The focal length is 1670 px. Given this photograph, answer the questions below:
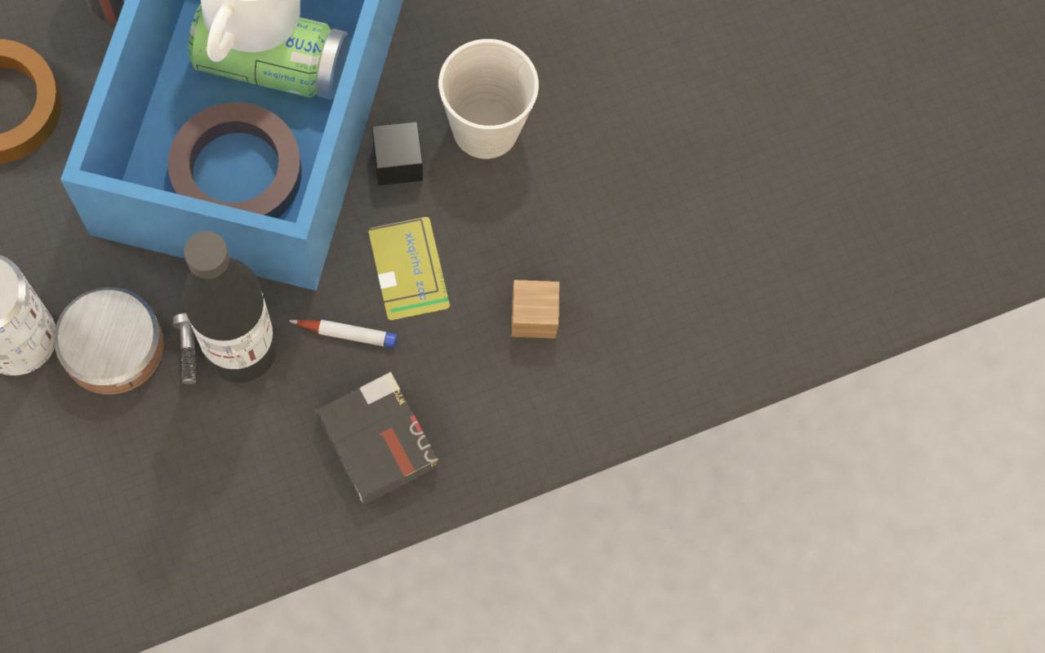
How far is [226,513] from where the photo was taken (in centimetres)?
136.0

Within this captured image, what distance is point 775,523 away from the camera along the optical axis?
223.9cm

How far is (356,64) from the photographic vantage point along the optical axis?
1360 millimetres

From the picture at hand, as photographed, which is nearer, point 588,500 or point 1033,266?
point 1033,266

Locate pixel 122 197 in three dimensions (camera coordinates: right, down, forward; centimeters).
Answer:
(-31.6, -10.2, 131.9)

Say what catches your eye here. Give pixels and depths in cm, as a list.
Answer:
- box [377,437]: 135.8 cm

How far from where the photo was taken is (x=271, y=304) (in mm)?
1418

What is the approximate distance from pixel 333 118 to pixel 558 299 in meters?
0.24

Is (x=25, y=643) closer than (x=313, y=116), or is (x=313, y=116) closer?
(x=25, y=643)

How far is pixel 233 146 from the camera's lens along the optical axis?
1459 mm

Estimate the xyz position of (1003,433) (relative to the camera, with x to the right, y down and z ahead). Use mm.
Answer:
(661, 146, 2295)

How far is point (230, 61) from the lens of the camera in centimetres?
143.0

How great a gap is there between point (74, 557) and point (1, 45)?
455 mm

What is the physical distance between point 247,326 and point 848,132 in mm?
575

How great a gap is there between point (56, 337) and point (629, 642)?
3.436 feet

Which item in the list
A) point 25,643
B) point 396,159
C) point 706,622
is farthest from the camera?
point 706,622

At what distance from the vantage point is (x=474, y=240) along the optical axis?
4.744 feet

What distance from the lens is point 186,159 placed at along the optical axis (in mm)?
1427
